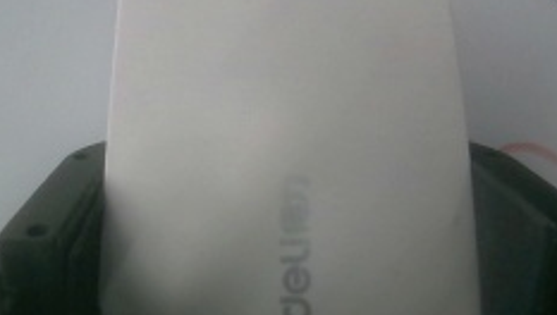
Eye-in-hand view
- deeper object, the surface at (99,8) vs the surface at (202,182): the surface at (99,8)
- camera depth of the white eraser at (288,170): 8.2 cm
- the surface at (371,182) camera distance: 8.3 cm
- the surface at (46,218) depth estimate: 6.9 cm
- the surface at (256,77) z-depth: 8.4 cm
- the surface at (271,20) depth: 8.6 cm
- the surface at (326,53) depth estimate: 8.6 cm
